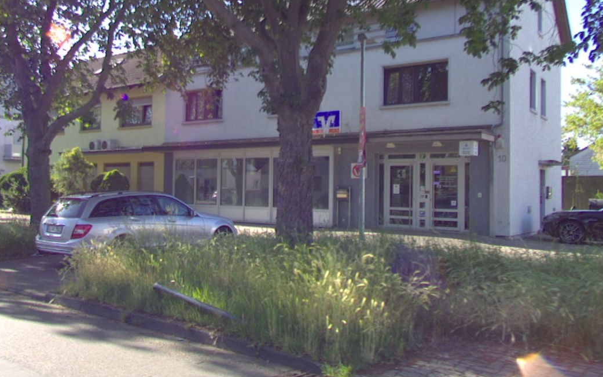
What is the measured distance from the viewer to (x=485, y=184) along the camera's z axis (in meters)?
18.0

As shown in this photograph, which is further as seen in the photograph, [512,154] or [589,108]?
[589,108]

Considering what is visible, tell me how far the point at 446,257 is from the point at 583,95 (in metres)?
34.7

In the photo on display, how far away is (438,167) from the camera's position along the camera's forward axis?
62.4ft

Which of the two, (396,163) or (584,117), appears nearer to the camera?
(396,163)

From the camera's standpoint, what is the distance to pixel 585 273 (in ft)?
24.3

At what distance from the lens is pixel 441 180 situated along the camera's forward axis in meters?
19.0

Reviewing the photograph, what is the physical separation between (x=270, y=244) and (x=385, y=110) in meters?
12.3

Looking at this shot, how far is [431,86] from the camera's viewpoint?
2156 cm

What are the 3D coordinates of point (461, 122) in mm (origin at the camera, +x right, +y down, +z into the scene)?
(4844, -1979, 18398)

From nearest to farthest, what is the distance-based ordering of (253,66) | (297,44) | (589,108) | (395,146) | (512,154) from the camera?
1. (253,66)
2. (297,44)
3. (512,154)
4. (395,146)
5. (589,108)

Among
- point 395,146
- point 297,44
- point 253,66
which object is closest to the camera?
point 253,66

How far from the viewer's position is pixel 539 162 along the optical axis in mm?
21128

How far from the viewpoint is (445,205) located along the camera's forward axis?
2260 centimetres

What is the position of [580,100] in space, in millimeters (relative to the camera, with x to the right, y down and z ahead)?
(17307, -5411, 38581)

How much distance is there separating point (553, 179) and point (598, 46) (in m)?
16.1

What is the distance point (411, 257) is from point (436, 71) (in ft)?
51.4

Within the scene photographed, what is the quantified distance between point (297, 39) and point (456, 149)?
10466 millimetres

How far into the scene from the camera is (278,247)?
8.67 m

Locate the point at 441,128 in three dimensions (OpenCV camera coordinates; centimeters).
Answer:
(433, -183, 1874)

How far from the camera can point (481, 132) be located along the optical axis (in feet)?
54.8

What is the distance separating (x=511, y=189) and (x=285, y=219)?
10.7m

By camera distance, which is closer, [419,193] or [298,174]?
[298,174]
